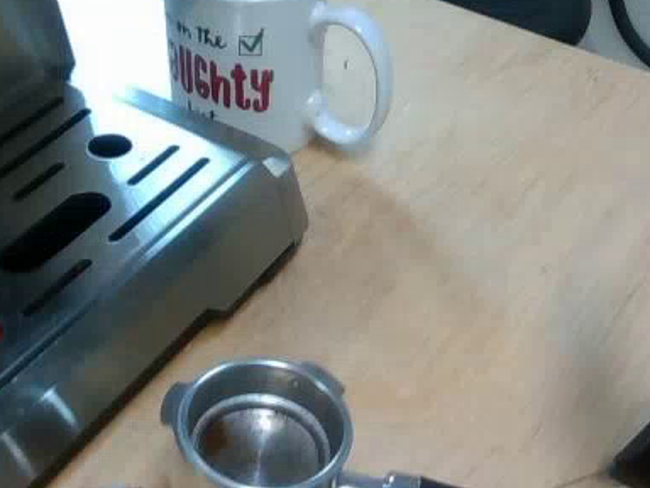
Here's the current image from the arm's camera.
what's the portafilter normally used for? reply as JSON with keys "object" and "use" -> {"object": "portafilter", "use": "holding ground coffee in an espresso machine while brewing"}
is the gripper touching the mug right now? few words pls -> No, nothing touching it
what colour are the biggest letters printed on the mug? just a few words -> Red
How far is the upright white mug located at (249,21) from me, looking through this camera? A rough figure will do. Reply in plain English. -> Roughly 50 cm.
